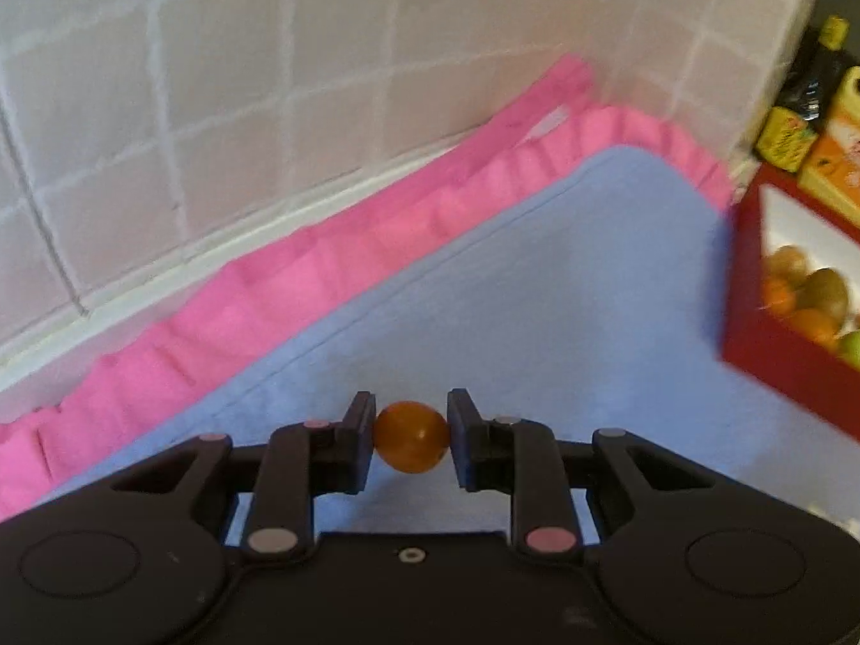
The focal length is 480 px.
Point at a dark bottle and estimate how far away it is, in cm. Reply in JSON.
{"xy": [793, 124], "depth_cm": 47.9}
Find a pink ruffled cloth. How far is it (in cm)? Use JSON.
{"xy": [286, 286], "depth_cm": 28.2}
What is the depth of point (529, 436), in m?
0.10
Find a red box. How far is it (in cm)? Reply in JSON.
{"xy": [758, 343], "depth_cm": 27.7}
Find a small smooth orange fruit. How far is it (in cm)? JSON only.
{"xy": [410, 433], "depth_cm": 12.8}
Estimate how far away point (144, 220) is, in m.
0.23
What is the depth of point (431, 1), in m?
0.28
